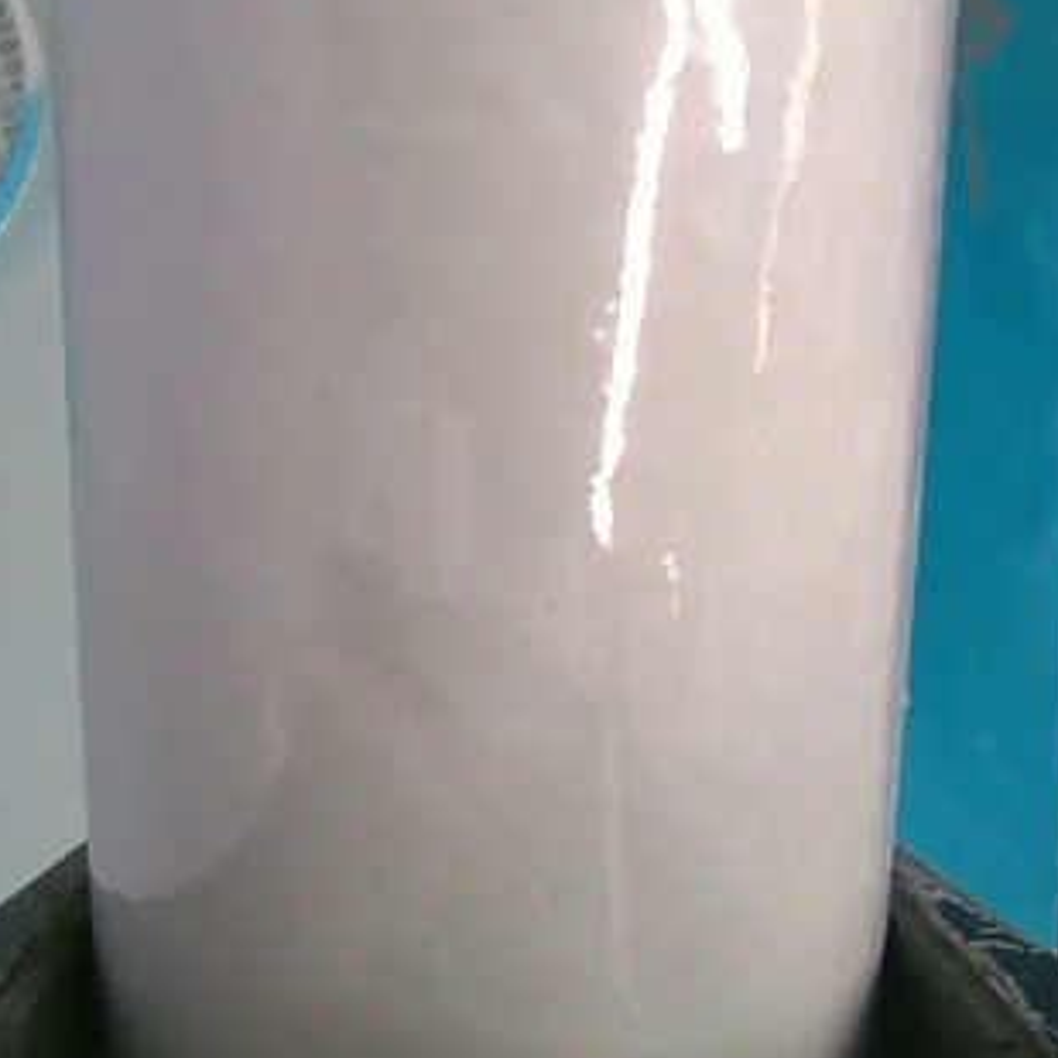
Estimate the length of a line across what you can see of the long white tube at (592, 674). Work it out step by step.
Actual size ~ 5.5 cm
Opposite edges: (83, 674), (898, 674)
Size in pixels = 898 - 83 = 815 px
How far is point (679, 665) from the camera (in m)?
0.088
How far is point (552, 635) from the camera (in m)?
0.086
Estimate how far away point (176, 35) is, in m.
0.084
